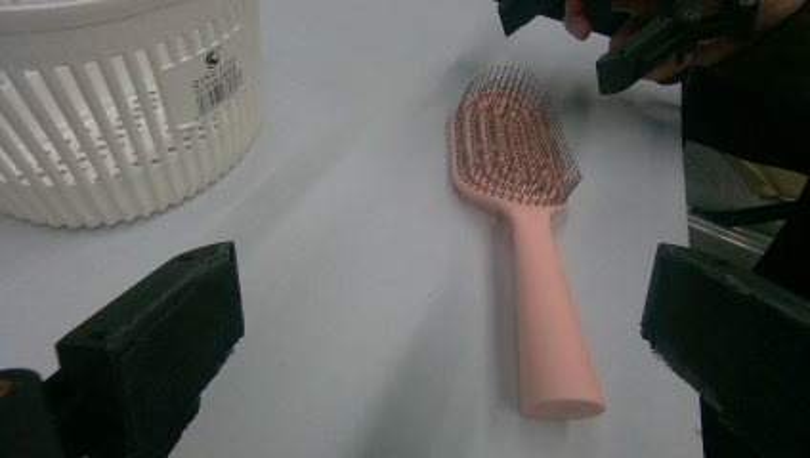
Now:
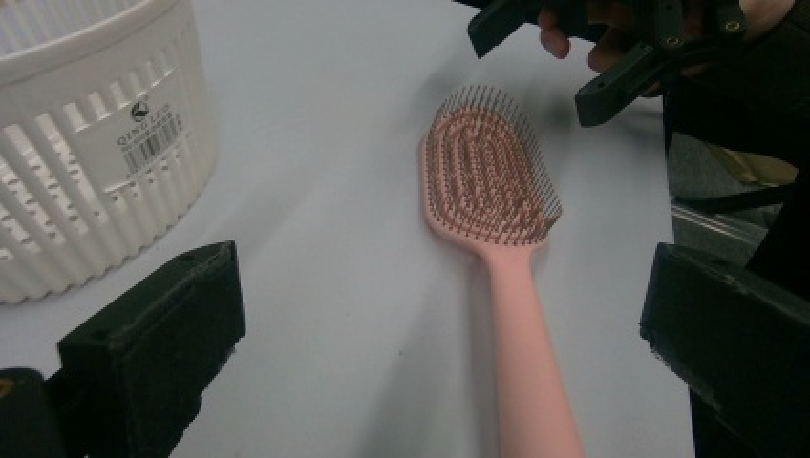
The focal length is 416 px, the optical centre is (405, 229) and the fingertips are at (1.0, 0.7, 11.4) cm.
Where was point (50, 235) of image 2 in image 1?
[131, 164]
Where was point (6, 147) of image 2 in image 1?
[111, 76]
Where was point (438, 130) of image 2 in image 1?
[466, 107]
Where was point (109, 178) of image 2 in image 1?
[183, 116]
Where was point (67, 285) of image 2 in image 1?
[136, 216]
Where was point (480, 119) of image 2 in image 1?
[506, 98]
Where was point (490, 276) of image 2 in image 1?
[513, 233]
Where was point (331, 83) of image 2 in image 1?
[366, 63]
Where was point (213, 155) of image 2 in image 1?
[261, 116]
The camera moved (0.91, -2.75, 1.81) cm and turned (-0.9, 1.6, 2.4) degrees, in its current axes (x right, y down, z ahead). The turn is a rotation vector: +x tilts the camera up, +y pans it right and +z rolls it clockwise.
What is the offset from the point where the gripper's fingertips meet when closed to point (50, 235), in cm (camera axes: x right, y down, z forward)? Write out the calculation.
In image 1: (131, 164)
Lens distortion: small
With the camera's turn undone = (131, 164) rotated by (0.9, -1.6, -2.4) degrees = (111, 168)
Disparity in y = 168 − 235 = -67 px
Pixels from centre = 168 − 229 = -61 px
Depth = (focal length × move down − pixels from centre × move ahead) / disparity = (416 × (-2.75) − (-61) × 1.81) / (-67) = (-1144 − (-110.41)) / (-67) = -1033.59 / (-67) = 15.4 cm
Right of the camera ≈ -13.3 cm
Down from the camera ≈ 0.2 cm
From the fingertips = (right, down, depth) − fingertips = (-13.3, 0.2, 15.4) − (1.0, 0.7, 11.4) = (-14.3, -0.5, 4.0) cm
Would the fingertips close on that exact spot? no
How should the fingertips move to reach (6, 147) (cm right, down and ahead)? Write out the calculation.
In image 1: (111, 76)
Lens distortion: small
With the camera's turn undone = (111, 76) rotated by (0.9, -1.6, -2.4) degrees = (85, 78)
Disparity in x = 85 − 6 = 79 px
Pixels from centre = 85 − 405 = -320 px
Depth = (focal length × move right − pixels from centre × move ahead) / disparity = (416 × 0.91 − (-320) × 1.81) / 79 = (378.56 − (-579.2)) / 79 = 957.76 / 79 = 12.1 cm
Right of the camera = (x − centre x) × depth / focal length = (6 − 405) × 12.1 / 416 = -11.6 cm
Down from the camera = (y − centre y) × depth / focal length = (147 − 229) × 12.1 / 416 = -2.4 cm
From the fingertips = (right, down, depth) − fingertips = (-11.6, -2.4, 12.1) − (1.0, 0.7, 11.4) = (-12.6, -3.1, 0.7) cm
Would the fingertips close on that exact spot? no
